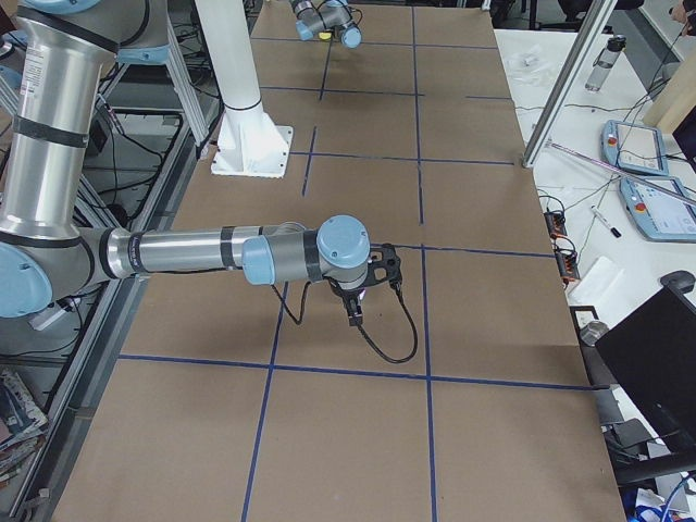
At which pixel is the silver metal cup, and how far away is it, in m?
(593, 331), 1.100 m
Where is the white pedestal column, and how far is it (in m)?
(248, 143), 1.371 m
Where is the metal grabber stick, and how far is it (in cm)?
(580, 156), 163.0 cm
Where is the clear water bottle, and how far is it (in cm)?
(607, 58), 181.1 cm
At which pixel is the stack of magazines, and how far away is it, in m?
(22, 422), 1.519 m
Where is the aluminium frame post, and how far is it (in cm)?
(597, 19), 101.6 cm
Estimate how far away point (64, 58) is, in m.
0.535
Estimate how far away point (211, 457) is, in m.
0.905
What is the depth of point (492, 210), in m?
1.327
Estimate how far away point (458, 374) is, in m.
1.012
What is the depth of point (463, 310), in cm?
111.7
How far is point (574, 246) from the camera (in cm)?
133.1
